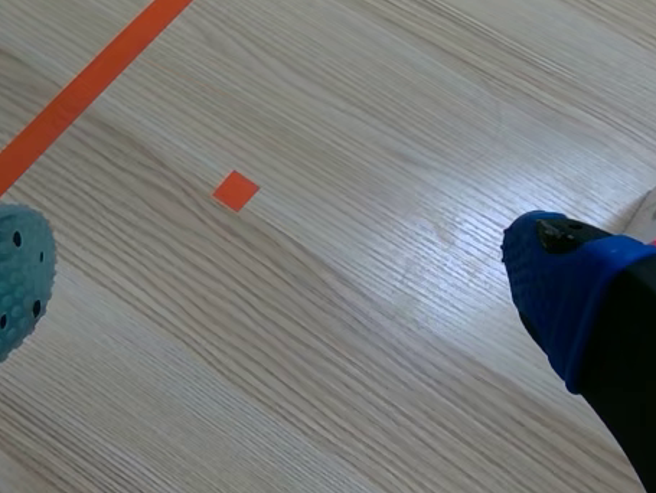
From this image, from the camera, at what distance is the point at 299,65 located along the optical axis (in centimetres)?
35.6

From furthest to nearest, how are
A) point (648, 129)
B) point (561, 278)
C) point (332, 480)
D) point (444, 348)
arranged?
point (648, 129), point (444, 348), point (332, 480), point (561, 278)

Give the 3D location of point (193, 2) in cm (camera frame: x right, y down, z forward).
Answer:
(-8.9, -16.2, 36.5)

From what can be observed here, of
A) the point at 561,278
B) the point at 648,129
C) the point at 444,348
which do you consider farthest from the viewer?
the point at 648,129

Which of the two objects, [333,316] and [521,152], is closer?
[333,316]

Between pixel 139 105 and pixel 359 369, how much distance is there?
204mm

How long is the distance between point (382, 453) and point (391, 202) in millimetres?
137

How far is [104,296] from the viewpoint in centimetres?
30.5

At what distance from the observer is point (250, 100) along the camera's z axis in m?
0.346

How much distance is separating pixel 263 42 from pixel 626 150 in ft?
0.796

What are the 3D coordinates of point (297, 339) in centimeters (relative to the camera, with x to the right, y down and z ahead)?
(-1.6, 4.9, 30.5)

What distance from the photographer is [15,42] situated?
0.348 metres

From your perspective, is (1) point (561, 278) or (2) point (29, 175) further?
(2) point (29, 175)

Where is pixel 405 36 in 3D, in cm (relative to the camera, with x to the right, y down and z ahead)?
(5.2, -14.0, 36.8)

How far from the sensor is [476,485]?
0.288m

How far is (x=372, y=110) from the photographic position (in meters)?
0.350

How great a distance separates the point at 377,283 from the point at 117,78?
0.666ft

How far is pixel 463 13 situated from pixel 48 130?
10.95 inches

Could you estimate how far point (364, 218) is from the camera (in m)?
0.328

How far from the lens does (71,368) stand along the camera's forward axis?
293mm

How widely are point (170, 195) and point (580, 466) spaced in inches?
10.42

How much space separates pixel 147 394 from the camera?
29.2 centimetres

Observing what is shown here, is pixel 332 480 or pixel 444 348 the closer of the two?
pixel 332 480
